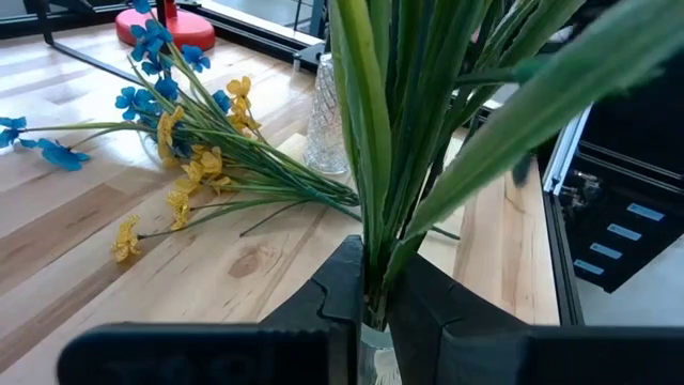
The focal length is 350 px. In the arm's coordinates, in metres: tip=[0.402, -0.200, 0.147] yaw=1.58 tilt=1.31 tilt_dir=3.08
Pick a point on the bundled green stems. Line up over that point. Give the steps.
Bundled green stems: pixel (373, 231)
Going straight down, the gripper lands at: (376, 256)
Offset right in the picture ≈ -0.007 m
Offset up in the picture ≈ -0.008 m (measured parallel to the ground, though from here the point appears above the landing spot)
Picture right, in the arm's axes = (cos(yaw), sin(yaw)) = (cos(1.58), sin(1.58)) = (-0.009, 1.000)
Picture up, in the arm's axes = (-sin(yaw), cos(yaw)) = (-1.000, -0.009)
Move = offset right × picture right + offset up × picture up = -0.007 × (-0.009, 1.000) + (-0.008) × (-1.000, -0.009) = (0.008, -0.007) m
Goal = tip + move = (0.402, -0.200) + (0.008, -0.007) = (0.410, -0.207) m
Distance to move = √(0.008² + (-0.007)²) = 0.011 m
Lined up before moving (within 0.02 m)? 0.011 < 0.02, so yes
